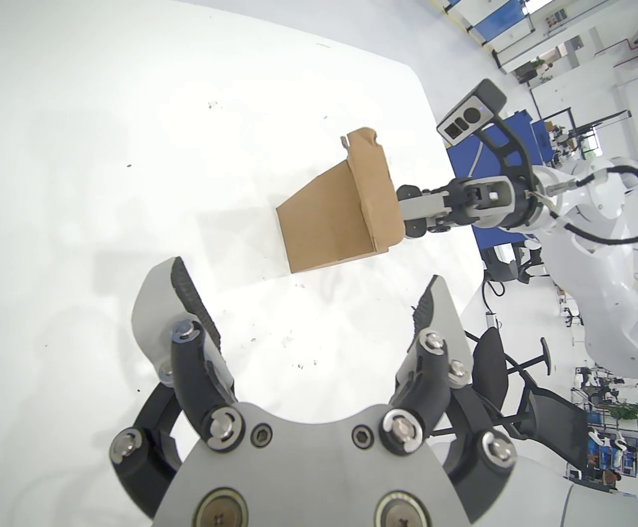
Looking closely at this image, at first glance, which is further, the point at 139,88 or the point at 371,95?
the point at 371,95

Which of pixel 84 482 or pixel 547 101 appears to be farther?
pixel 547 101

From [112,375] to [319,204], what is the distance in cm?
21.3

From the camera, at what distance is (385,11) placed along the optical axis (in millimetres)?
2115

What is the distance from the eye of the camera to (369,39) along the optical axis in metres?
1.86

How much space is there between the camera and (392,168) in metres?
0.45

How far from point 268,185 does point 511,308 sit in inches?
145.44

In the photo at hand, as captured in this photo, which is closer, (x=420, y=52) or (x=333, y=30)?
(x=333, y=30)

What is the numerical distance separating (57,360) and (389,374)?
1.209ft

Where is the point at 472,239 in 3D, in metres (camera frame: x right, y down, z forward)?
(0.445, -0.084, 0.644)

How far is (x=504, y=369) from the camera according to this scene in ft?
4.53

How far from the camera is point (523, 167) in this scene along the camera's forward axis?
0.25 metres

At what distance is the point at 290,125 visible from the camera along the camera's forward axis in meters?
0.31

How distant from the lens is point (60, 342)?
0.500ft

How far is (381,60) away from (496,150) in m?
0.38

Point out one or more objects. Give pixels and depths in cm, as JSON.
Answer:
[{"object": "carton", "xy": [339, 230], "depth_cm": 20.8}]

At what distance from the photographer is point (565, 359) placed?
4344 millimetres

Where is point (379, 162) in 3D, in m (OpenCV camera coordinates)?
(0.052, -0.080, 0.177)
